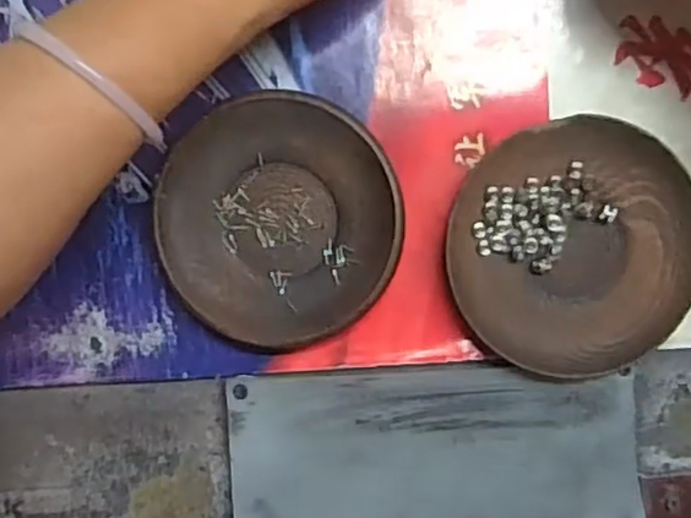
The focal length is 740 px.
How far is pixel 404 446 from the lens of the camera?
353 mm

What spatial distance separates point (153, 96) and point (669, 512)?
0.30 meters

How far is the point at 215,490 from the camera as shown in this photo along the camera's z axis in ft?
1.21

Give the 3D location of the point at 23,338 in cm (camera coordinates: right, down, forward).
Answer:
(-15.9, 4.0, 36.9)

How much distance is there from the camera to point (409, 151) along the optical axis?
35.2 cm

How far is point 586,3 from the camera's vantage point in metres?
0.35

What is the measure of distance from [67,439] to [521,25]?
0.30 m

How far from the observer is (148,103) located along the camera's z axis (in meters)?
0.29

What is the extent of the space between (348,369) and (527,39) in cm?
17.5

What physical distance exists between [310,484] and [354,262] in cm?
11.2

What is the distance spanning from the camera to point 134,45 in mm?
279

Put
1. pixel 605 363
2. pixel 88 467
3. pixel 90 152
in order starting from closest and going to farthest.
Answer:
pixel 90 152
pixel 605 363
pixel 88 467

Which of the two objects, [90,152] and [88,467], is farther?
[88,467]

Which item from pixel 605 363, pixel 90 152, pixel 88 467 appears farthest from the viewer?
pixel 88 467

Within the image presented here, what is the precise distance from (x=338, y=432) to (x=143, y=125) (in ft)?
0.55

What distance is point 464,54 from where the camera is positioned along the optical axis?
0.35m

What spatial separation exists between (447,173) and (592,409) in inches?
5.21

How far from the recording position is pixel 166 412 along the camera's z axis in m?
0.37

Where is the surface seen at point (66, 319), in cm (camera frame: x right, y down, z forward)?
(-13.7, 3.0, 36.6)

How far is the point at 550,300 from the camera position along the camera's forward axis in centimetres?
34.5

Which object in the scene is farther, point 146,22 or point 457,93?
point 457,93

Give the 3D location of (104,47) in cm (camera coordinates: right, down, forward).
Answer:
(-8.6, -7.6, 27.5)

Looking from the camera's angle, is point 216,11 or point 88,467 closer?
point 216,11
